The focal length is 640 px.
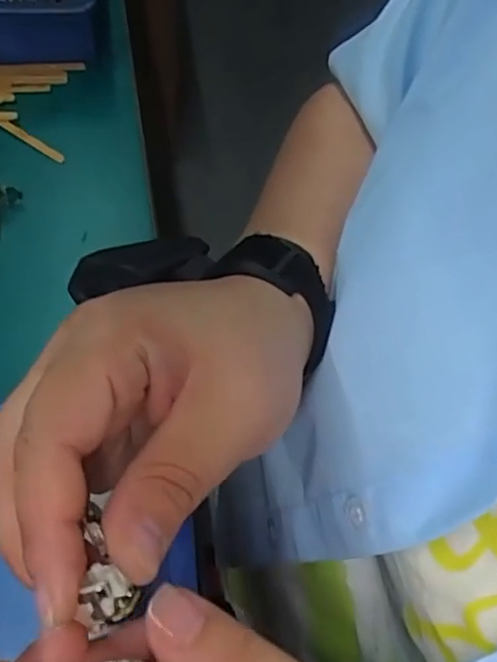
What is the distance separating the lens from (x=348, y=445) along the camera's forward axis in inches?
8.40

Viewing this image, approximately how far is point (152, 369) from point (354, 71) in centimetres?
23.6

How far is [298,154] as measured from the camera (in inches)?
13.17

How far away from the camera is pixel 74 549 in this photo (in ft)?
0.482

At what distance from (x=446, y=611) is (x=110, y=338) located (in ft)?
0.396

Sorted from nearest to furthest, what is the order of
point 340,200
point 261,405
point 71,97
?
point 261,405, point 340,200, point 71,97

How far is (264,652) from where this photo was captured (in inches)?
6.26

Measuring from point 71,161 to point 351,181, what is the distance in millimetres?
186

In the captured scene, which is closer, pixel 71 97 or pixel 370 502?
pixel 370 502

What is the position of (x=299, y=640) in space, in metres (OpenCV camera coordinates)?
(0.022, 0.137, 0.278)

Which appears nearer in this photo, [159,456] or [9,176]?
[159,456]

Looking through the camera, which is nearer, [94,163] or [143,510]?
[143,510]

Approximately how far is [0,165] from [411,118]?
253 mm

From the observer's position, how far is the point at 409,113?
0.763ft

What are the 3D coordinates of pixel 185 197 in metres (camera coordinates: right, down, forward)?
(-0.117, -0.245, 1.173)

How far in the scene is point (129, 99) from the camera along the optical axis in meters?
0.422

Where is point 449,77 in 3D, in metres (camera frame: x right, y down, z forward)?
(0.065, -0.083, 0.214)

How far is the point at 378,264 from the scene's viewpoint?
0.697 ft

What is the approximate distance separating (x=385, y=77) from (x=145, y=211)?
0.511 feet

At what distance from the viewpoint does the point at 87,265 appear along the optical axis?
0.235 metres

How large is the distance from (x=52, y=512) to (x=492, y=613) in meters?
0.117

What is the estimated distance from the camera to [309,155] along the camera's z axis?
0.324 meters

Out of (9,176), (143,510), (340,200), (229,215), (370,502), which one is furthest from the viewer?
(229,215)
